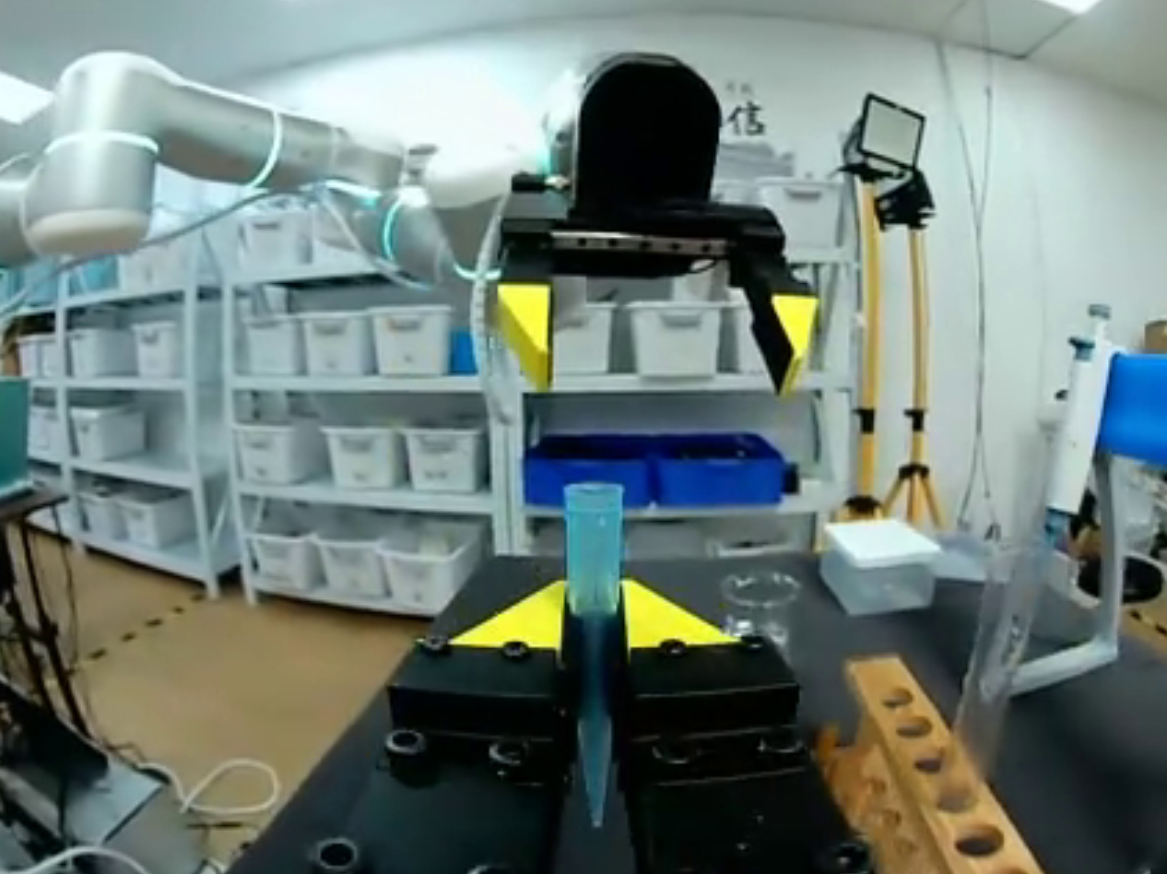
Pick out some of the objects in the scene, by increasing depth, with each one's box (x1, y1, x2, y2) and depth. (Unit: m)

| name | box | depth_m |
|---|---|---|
| white storage bin | [821, 520, 940, 617] | 0.515 |
| white storage bin | [628, 301, 722, 376] | 1.788 |
| blue storage bin | [653, 434, 785, 506] | 1.807 |
| white storage bin | [758, 177, 843, 260] | 1.809 |
| blue storage bin | [523, 434, 655, 509] | 1.864 |
| white storage bin | [371, 304, 454, 376] | 1.900 |
| white storage bin | [379, 528, 481, 614] | 1.913 |
| white storage bin | [553, 304, 617, 379] | 1.913 |
| white storage bin | [315, 534, 387, 600] | 1.957 |
| white storage bin | [299, 313, 373, 376] | 1.979 |
| white storage bin | [321, 426, 407, 490] | 2.002 |
| white storage bin | [130, 318, 185, 379] | 2.006 |
| white storage bin | [404, 429, 487, 492] | 2.010 |
| white storage bin | [235, 420, 326, 484] | 2.039 |
| white storage bin | [241, 315, 304, 376] | 2.041 |
| white storage bin | [69, 407, 147, 462] | 2.116 |
| white storage bin | [119, 490, 194, 550] | 2.135 |

